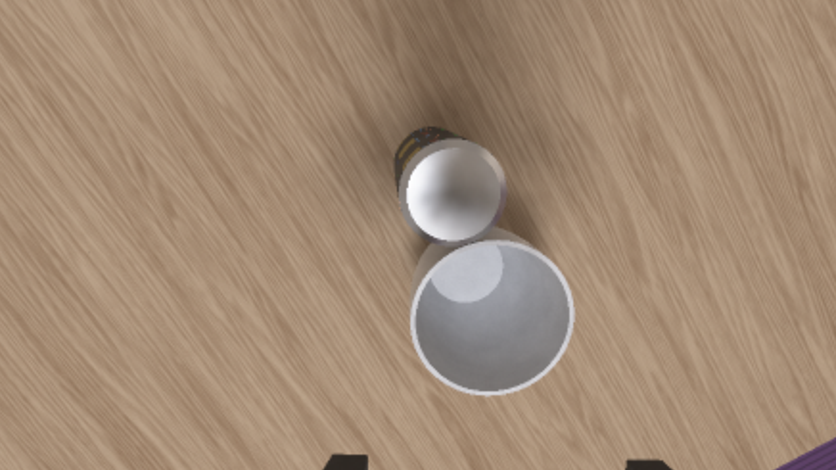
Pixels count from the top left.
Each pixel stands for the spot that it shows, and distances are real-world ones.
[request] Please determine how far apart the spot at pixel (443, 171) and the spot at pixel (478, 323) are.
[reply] Roughly 6.4 inches.
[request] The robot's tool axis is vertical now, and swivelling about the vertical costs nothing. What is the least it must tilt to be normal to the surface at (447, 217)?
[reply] Roughly 0 degrees.
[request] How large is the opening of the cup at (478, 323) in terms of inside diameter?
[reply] Roughly 3.4 inches.
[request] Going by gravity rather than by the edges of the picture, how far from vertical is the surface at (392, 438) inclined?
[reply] Roughly 90 degrees.
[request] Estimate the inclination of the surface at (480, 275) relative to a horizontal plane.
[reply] Roughly 0 degrees.
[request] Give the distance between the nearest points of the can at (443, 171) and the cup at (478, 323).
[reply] Roughly 0.3 inches.
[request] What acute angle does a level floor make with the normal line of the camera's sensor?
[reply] Roughly 76 degrees.
